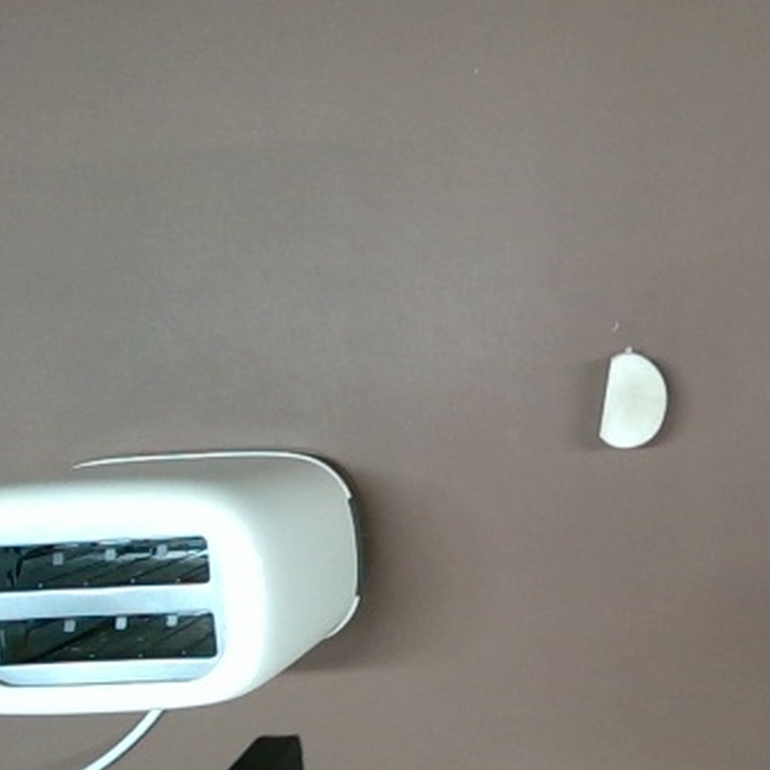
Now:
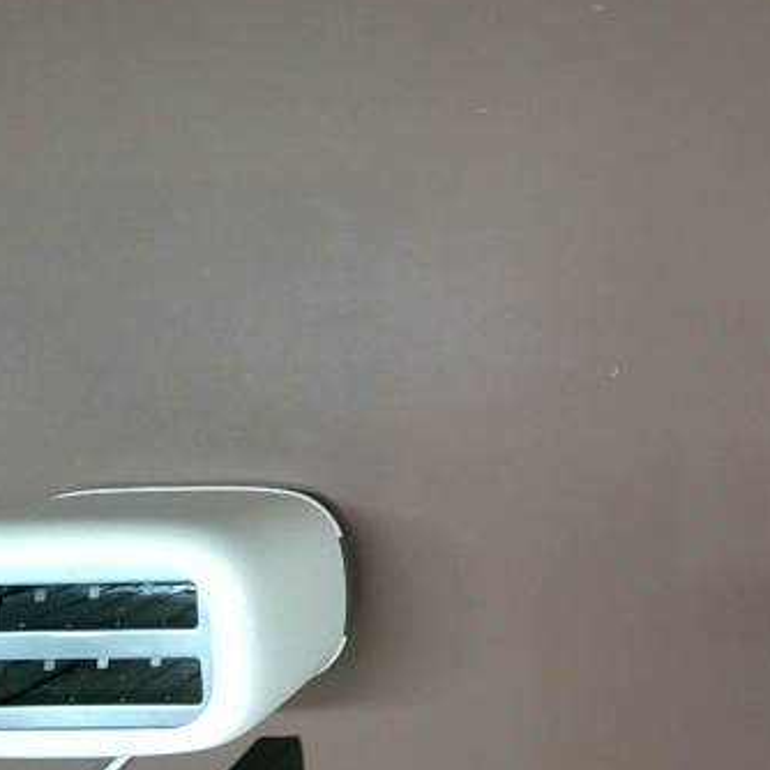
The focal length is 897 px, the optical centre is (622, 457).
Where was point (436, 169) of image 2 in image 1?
[432, 131]
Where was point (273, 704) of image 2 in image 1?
[286, 660]
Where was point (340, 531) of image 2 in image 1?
[349, 492]
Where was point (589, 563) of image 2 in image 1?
[596, 518]
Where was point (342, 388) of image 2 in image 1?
[347, 352]
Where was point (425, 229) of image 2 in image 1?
[423, 191]
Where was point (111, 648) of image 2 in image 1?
[127, 605]
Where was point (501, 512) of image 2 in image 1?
[508, 470]
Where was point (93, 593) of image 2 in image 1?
[109, 556]
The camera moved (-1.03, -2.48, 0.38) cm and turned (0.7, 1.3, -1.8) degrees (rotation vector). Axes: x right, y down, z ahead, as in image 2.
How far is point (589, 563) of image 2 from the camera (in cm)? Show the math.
Match in image 1: (596, 518)
Lens distortion: small
Without the rotation = (596, 518) rotated by (-0.7, -1.3, 1.8) degrees = (574, 528)
Shift in y = 528 − 563 = -35 px
Pixels from centre = 528 − 457 = 71 px
Depth = (focal length × move down − pixels from centre × move ahead) ÷ shift = (897 × (-2.48) − 71 × 0.38) ÷ (-35) = (-2224.56 − 26.98) ÷ (-35) = -2251.54 ÷ (-35) = 64.3 cm
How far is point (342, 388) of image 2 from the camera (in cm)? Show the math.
Match in image 1: (347, 352)
Lens distortion: small
Without the rotation = (347, 352) rotated by (-0.7, -1.3, 1.8) degrees = (328, 353)
Shift in y = 353 − 388 = -35 px
Pixels from centre = 353 − 457 = -104 px
Depth = (focal length × move down − pixels from centre × move ahead) ÷ shift = (897 × (-2.48) − (-104) × 0.38) ÷ (-35) = (-2224.56 − (-39.52)) ÷ (-35) = -2185.04 ÷ (-35) = 62.4 cm
